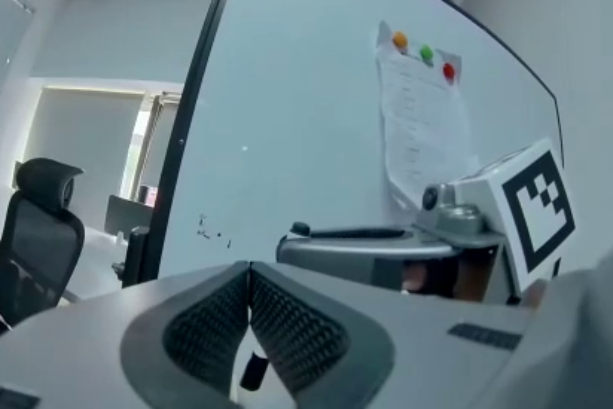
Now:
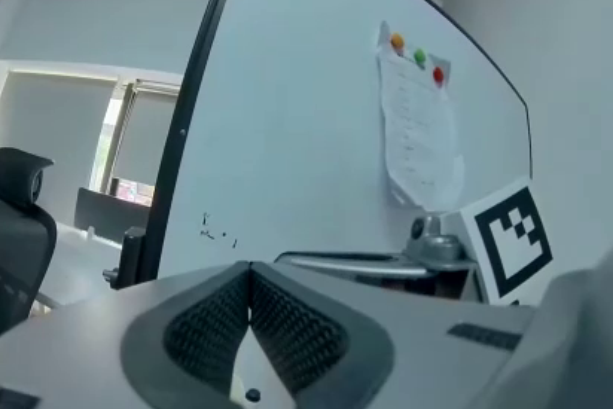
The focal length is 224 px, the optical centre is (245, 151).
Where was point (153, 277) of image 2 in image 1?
[155, 276]
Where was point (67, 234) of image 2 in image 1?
[98, 238]
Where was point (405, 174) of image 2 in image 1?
[409, 177]
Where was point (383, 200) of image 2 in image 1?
[384, 204]
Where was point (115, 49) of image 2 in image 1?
[140, 64]
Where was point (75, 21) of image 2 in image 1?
[102, 39]
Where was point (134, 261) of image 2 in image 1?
[138, 256]
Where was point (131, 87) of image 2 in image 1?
[158, 99]
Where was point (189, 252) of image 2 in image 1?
[190, 254]
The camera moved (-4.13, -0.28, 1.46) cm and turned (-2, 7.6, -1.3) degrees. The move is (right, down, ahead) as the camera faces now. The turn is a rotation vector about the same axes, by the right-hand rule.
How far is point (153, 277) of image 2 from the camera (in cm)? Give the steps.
Match in image 1: (155, 276)
Lens distortion: too large to triangulate
Depth ≈ 20.9 cm
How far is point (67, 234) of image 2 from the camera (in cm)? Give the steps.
Match in image 1: (98, 238)
Lens distortion: too large to triangulate
Depth ≈ 98.8 cm
